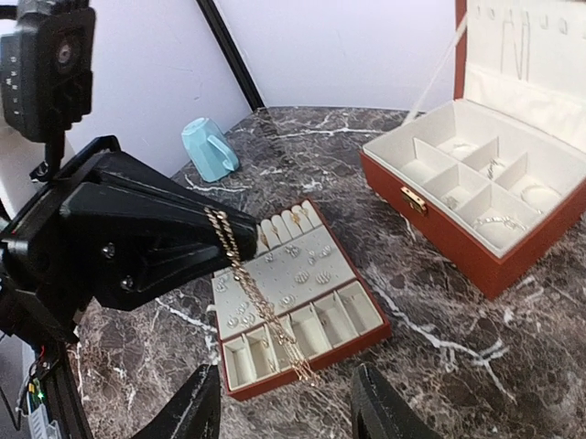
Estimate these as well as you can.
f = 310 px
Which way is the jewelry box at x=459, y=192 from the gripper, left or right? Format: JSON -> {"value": "right"}
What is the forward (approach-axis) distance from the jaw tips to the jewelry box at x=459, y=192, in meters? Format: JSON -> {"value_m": 0.254}
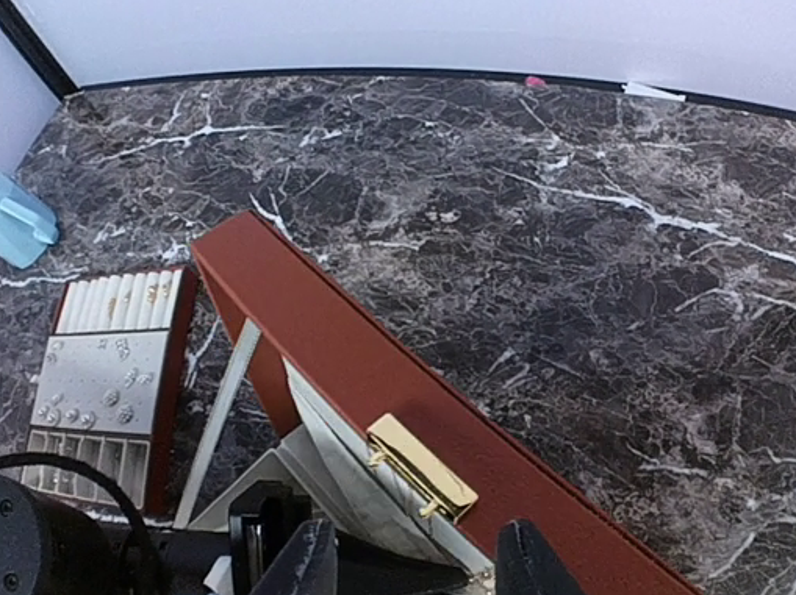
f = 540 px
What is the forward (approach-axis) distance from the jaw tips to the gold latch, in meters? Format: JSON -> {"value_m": 0.041}
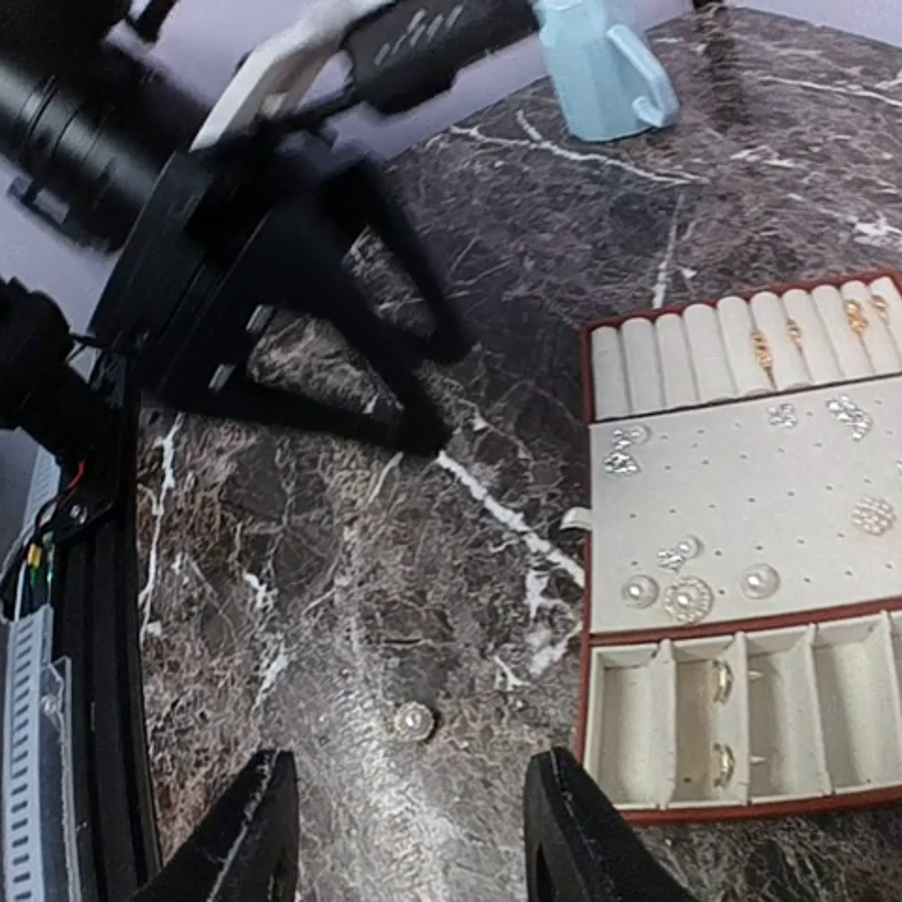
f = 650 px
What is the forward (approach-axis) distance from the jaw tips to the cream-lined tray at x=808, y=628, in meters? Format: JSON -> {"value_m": 0.066}
